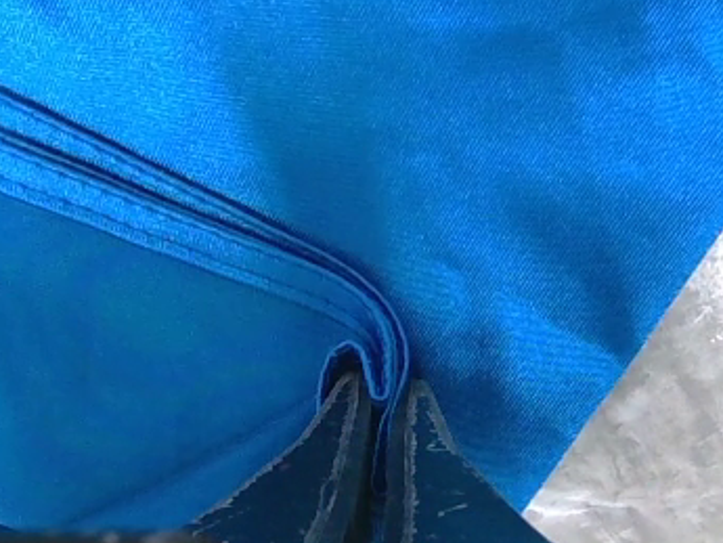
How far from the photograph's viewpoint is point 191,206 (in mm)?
152

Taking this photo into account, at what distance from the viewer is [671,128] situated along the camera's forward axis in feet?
0.443

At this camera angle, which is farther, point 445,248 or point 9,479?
point 9,479

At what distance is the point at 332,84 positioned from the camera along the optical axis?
0.466ft

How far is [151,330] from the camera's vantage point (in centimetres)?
15.7

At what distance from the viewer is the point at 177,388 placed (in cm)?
16.0

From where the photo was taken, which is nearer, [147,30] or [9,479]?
[147,30]

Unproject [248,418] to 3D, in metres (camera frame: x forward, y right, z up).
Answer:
(0.160, -0.022, -0.028)

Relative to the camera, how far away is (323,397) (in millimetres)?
154

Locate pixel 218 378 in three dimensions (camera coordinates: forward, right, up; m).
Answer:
(0.158, -0.027, -0.020)

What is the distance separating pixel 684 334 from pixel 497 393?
3.6 centimetres

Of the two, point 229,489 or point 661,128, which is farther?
point 229,489

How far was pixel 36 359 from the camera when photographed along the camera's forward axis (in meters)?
0.161

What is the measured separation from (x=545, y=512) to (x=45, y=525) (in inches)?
3.99

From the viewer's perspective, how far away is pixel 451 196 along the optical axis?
0.144 metres

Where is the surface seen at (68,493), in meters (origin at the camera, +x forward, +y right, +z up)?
(0.168, -0.059, -0.045)

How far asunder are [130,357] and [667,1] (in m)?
0.114

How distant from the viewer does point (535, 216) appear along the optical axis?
0.142 metres

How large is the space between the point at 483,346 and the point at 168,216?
0.202 feet

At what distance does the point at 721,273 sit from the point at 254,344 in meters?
0.087
